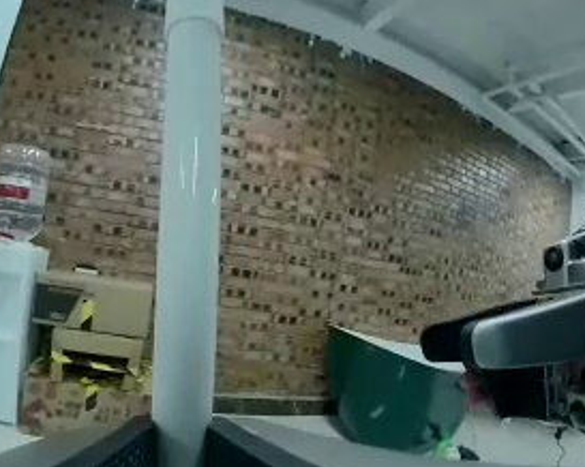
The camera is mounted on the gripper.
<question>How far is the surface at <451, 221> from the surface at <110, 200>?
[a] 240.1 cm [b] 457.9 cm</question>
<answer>a</answer>
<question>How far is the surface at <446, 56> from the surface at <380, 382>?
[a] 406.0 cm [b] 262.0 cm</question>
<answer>b</answer>
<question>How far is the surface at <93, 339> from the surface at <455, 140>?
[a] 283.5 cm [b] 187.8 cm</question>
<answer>a</answer>
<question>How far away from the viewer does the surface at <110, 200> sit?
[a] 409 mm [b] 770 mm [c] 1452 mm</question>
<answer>c</answer>
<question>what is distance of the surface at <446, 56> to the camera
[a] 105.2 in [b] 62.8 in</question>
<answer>a</answer>
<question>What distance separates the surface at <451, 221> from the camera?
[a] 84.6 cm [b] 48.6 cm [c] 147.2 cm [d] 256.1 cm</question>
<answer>d</answer>
